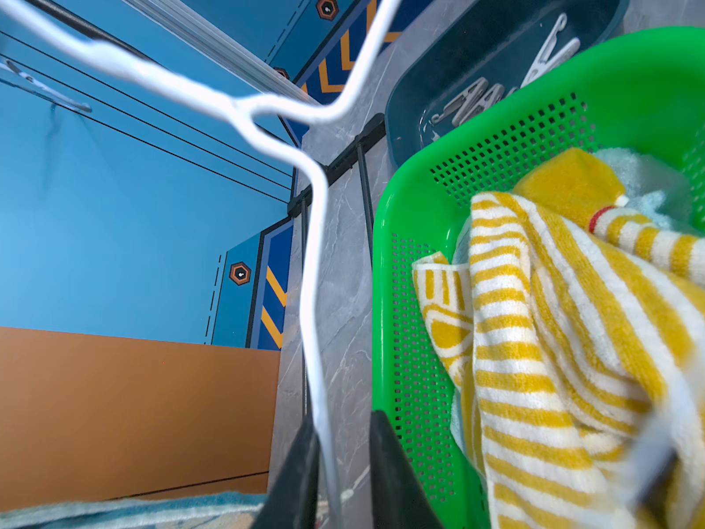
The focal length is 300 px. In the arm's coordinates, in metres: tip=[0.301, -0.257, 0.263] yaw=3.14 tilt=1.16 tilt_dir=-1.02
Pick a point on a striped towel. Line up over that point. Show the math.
Striped towel: pixel (569, 324)
Spot straight below the gripper: (512, 416)
Offset right in the image ≈ 0.036 m
Offset up in the image ≈ 0.043 m
Image right, in the arm's axes = (cos(yaw), sin(yaw)) = (cos(3.14), sin(3.14)) = (-1.000, 0.002)
Image up, in the arm's axes = (-sin(yaw), cos(yaw)) = (-0.002, -1.000)
Move = offset right · image right + offset up · image up = 0.036 · (-1.000, 0.002) + 0.043 · (-0.002, -1.000) = (-0.036, -0.043) m
Target = tip + move = (0.301, -0.257) + (-0.036, -0.043) = (0.265, -0.300) m
Distance to move = √((-0.036)² + (-0.043)²) = 0.056 m
Lined up to begin with (within 0.02 m)? 0.056 ≥ 0.02, so no
